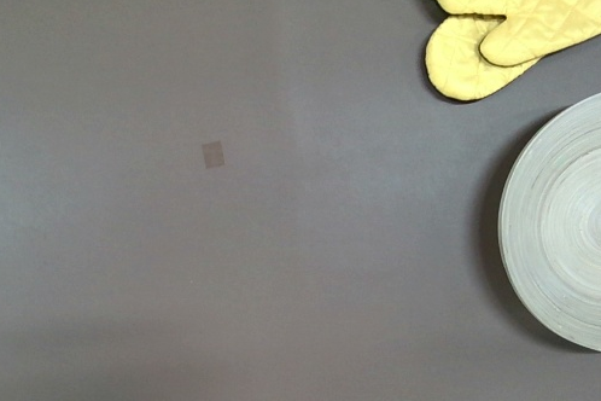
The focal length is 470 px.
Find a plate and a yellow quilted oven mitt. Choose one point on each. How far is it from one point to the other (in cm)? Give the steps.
Plate: at (556, 210), depth: about 53.9 cm
Yellow quilted oven mitt: at (462, 75), depth: about 53.6 cm
Gap in the image plane: about 19.2 cm
Depth gap = 53.9 - 53.6 = 0.3 cm
Total distance = sqrt(gap in the image plane^2 + depth gap^2) = sqrt(19.2^2 + 0.3^2) = 19.2 cm
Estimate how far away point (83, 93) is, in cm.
57.2
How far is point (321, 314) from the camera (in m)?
0.581
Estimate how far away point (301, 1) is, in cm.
55.2
